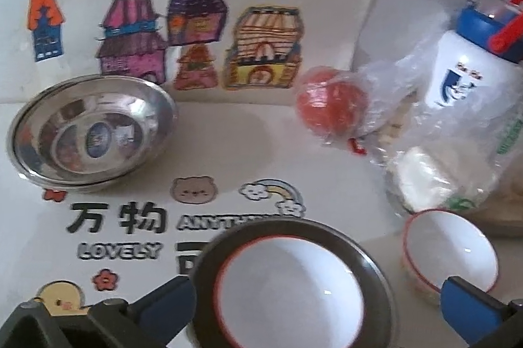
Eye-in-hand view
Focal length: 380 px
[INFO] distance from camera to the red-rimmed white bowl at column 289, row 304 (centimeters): 23.6
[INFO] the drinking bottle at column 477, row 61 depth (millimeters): 359
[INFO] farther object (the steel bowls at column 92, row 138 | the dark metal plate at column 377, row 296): steel bowls
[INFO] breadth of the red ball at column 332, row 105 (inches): 2.9
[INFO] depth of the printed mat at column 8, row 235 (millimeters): 229
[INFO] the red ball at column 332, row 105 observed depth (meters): 0.370
